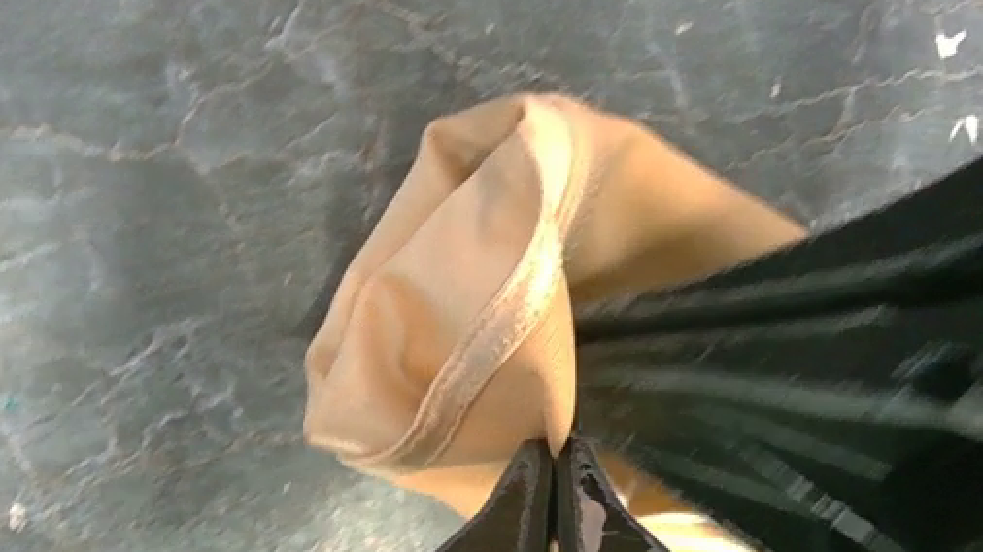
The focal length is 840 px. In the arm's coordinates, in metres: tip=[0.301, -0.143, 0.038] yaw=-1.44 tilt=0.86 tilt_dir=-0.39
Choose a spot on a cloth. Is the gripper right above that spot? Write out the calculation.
Cloth: pixel (554, 210)
Where the gripper would land: (481, 423)
Offset right in the picture: about -0.004 m
Offset up in the picture: about 0.043 m
Picture right, in the arm's axes = (cos(yaw), sin(yaw)) = (cos(-1.44), sin(-1.44)) = (0.130, -0.991)
Picture up, in the arm's axes = (-sin(yaw), cos(yaw)) = (0.991, 0.130)
Move = offset right * picture right + offset up * picture up = -0.004 * (0.130, -0.991) + 0.043 * (0.991, 0.130) = (0.042, 0.010) m
Goal = tip + move = (0.301, -0.143) + (0.042, 0.010) = (0.343, -0.133) m
Length of the move = sqrt(0.042^2 + 0.010^2) = 0.043 m
Lined up (within 0.02 m)? 0.043 >= 0.02, so no
